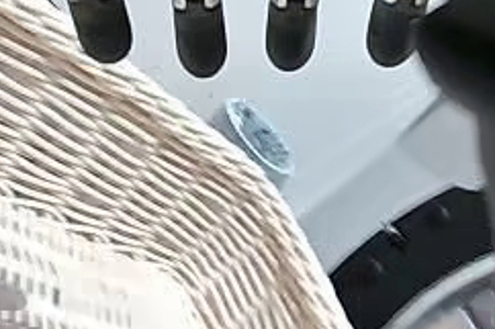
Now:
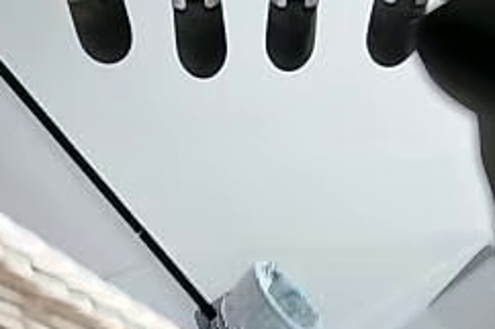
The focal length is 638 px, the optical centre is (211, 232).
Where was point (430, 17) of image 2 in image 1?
on the gripper
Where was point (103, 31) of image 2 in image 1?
on the gripper
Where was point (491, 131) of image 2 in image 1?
on the gripper
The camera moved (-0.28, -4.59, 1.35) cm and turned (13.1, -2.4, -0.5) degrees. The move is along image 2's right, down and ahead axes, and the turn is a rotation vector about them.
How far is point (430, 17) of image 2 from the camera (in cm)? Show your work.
Match in image 1: it moves with the camera, so can't triangulate
Depth by eye ≈ 6.7 cm
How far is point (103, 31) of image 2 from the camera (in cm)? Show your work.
Match in image 1: it moves with the camera, so can't triangulate
Depth by eye ≈ 16.4 cm
